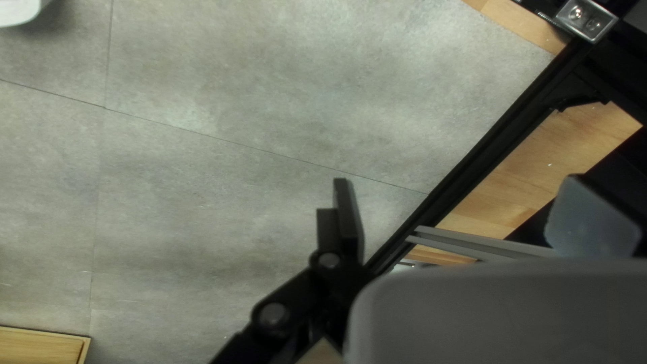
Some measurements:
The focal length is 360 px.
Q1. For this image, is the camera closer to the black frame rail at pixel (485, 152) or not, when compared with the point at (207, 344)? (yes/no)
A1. yes

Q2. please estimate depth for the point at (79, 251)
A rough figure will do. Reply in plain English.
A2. The distance from the camera to the point at (79, 251) comes out to 38 centimetres.

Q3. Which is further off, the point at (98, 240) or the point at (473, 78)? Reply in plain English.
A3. Of the point at (98, 240) and the point at (473, 78), the more remote from the camera is the point at (98, 240).

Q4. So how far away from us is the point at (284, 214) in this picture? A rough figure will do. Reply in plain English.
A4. Relative to the camera, the point at (284, 214) sits at a depth of 38 centimetres.

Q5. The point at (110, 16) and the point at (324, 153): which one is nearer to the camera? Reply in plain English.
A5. Of the point at (110, 16) and the point at (324, 153), the lower depth value goes to the point at (110, 16).

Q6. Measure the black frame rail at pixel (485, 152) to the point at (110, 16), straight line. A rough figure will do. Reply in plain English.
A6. Between the black frame rail at pixel (485, 152) and the point at (110, 16), the distance is 31 centimetres.

